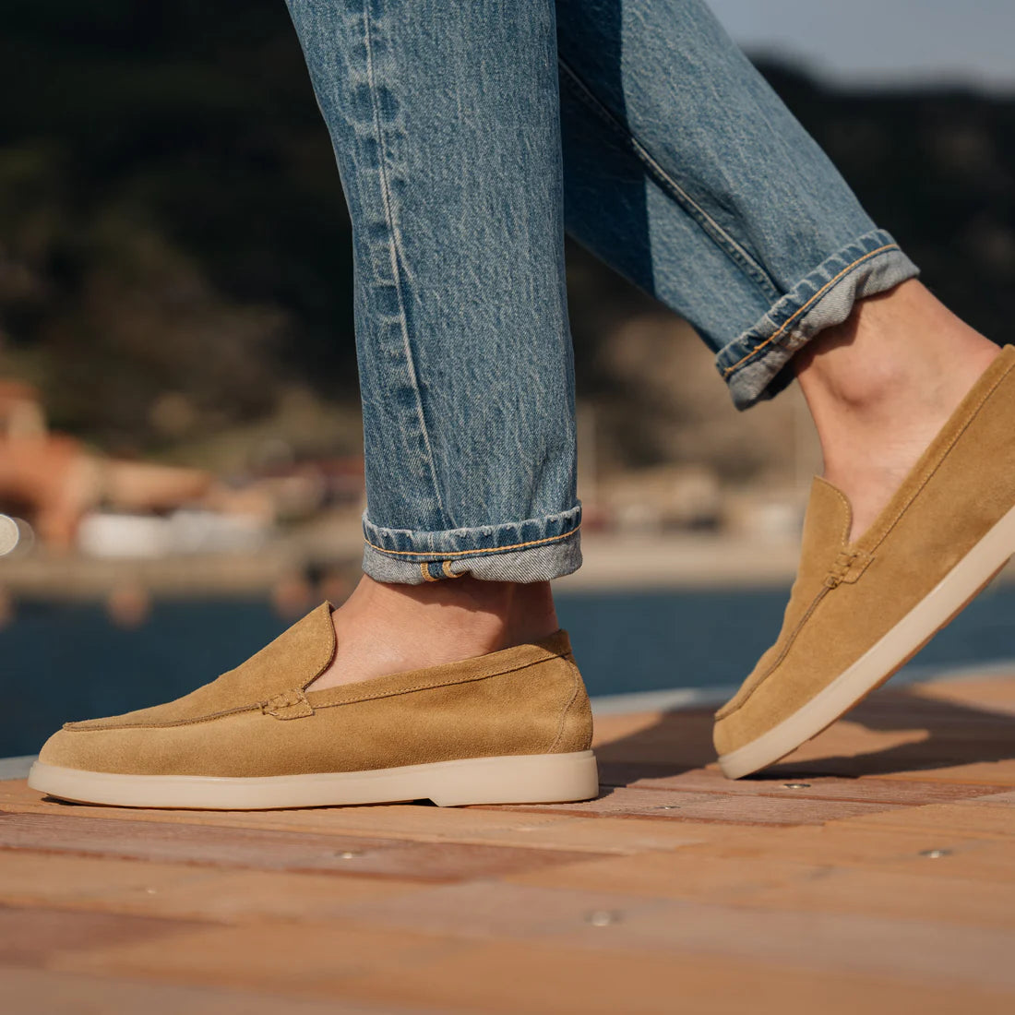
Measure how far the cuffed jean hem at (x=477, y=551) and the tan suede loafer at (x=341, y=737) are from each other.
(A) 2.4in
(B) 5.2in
B
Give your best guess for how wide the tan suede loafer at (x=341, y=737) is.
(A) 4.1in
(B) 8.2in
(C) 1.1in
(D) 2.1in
A
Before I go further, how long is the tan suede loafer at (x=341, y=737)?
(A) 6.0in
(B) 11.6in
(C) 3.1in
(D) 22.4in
B
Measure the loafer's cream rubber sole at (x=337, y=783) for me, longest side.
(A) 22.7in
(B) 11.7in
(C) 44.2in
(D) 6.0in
B
